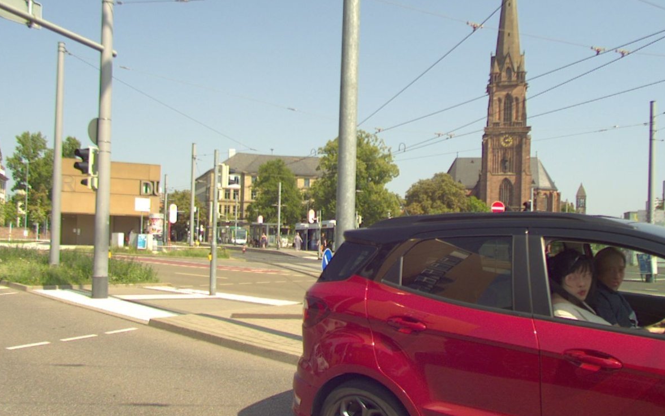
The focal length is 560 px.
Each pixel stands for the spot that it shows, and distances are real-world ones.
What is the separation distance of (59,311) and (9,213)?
65.3 metres

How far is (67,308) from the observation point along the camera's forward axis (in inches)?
417

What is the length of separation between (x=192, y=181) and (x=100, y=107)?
24662mm

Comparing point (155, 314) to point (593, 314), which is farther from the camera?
point (155, 314)

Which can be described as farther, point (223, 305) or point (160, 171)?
point (160, 171)

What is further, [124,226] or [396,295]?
[124,226]

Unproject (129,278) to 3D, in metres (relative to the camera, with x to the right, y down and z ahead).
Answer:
(-5.85, 1.98, 15.95)

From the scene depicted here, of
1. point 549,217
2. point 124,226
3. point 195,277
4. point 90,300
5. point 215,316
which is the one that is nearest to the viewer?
point 549,217

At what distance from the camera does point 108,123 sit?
39.6 ft

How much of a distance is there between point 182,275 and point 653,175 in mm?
20447

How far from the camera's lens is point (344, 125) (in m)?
6.73

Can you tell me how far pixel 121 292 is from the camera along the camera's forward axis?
1385cm

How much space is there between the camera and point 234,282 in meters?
18.9

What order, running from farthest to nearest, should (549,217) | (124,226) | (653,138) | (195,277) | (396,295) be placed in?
(124,226) > (653,138) > (195,277) > (396,295) > (549,217)

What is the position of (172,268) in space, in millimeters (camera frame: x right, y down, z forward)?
(-7379, 2707, 25641)

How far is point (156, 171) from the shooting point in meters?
51.9

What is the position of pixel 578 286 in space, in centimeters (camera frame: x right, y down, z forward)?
(174, 54, 405)

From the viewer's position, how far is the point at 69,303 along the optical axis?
36.7 feet

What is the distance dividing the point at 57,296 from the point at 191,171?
24.8 metres

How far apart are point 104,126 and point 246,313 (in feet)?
17.7

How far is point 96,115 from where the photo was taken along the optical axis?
11.8 metres

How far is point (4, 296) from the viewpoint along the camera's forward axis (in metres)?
12.3

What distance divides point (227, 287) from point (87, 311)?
6.77 metres
